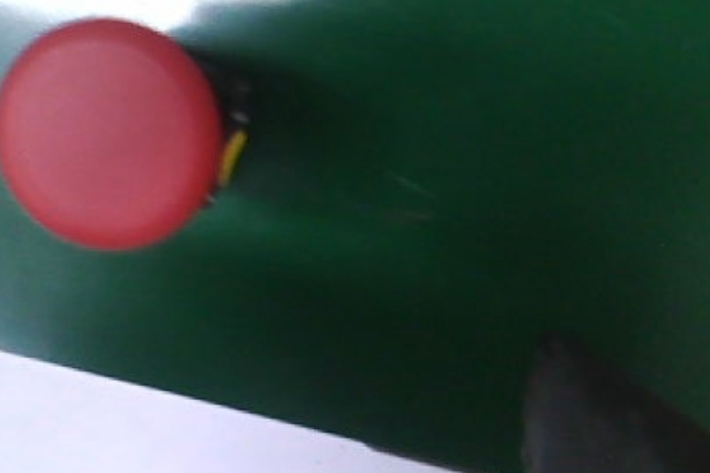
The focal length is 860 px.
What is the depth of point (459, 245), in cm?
22.2
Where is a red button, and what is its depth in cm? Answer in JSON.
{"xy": [107, 121], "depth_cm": 13.0}
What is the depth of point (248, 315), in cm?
22.5
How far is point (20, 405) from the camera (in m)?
0.305
